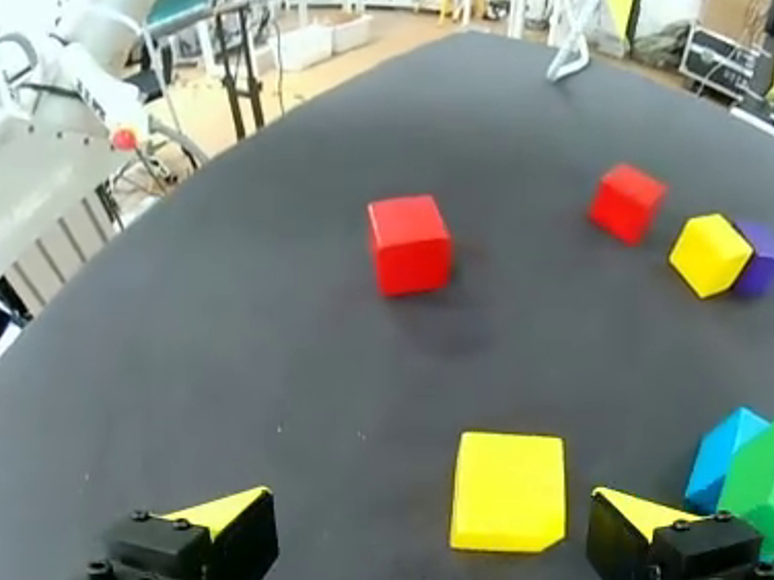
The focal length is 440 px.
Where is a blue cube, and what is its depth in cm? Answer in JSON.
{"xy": [715, 455], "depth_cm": 13.4}
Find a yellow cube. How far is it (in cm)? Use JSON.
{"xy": [509, 486], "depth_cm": 11.4}
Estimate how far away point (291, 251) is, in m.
0.205
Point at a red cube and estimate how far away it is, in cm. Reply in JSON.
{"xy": [408, 235], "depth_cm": 17.1}
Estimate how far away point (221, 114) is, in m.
1.980
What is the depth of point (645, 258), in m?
0.218
